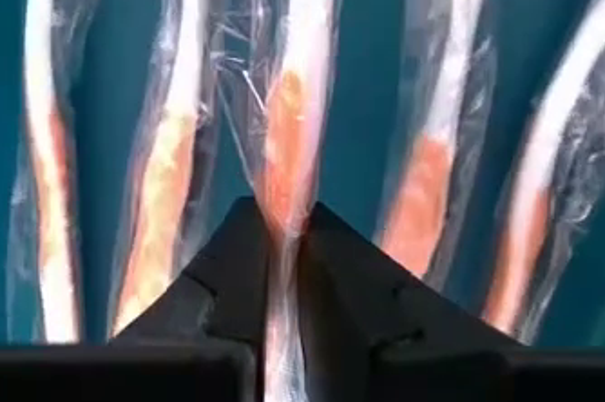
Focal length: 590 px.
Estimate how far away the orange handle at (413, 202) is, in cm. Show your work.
Actual size ≈ 1.1 cm
Edge pixels: (395, 196), (444, 214)
Size in pixels = √((444 - 395)² + (214 - 196)²) = 52 px
Depth = focal length · actual size / size in pixels = 590 · 1.1 / 52 = 12.5 cm
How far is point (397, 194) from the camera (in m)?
0.135
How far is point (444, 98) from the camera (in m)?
0.129
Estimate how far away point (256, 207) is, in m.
0.101
